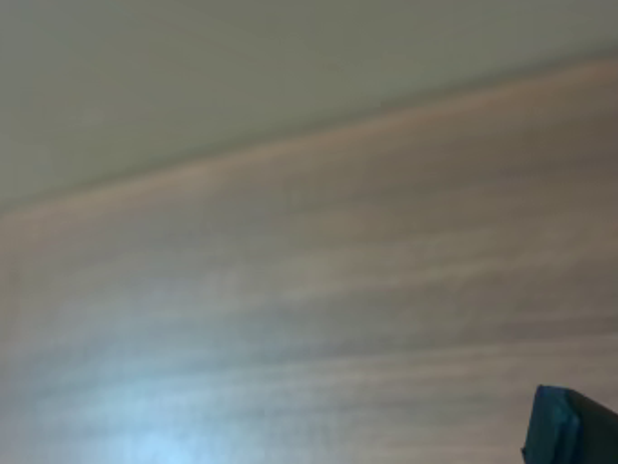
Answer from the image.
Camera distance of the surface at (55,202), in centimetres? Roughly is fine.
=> 68 cm
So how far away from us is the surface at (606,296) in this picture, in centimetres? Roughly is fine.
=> 41 cm
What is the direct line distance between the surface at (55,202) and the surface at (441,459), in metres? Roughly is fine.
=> 0.51 m
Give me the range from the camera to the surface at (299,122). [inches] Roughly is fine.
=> 23 in
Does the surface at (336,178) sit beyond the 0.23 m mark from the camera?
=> yes
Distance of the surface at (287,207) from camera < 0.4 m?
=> no
